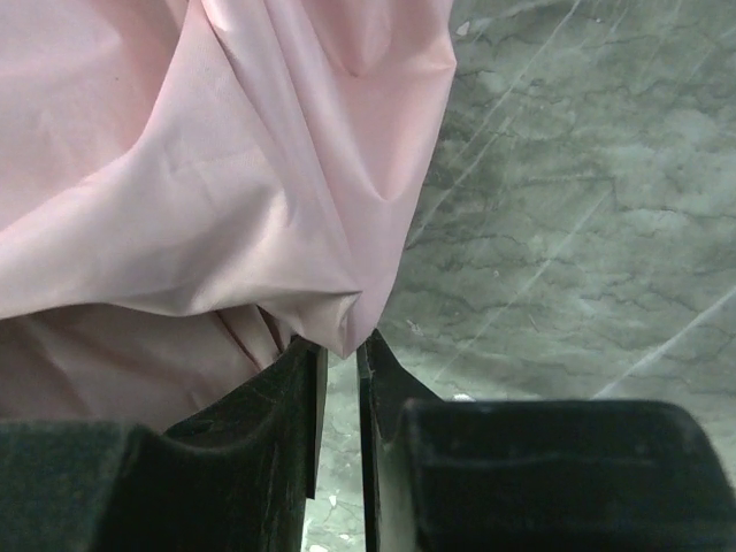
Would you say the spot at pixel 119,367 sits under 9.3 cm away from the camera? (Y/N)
N
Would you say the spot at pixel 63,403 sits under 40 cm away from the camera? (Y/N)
Y
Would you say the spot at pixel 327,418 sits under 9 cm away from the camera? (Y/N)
N
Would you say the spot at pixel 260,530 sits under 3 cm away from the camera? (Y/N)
N
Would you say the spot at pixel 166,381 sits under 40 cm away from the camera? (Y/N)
Y
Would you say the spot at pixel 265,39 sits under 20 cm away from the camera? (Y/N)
Y
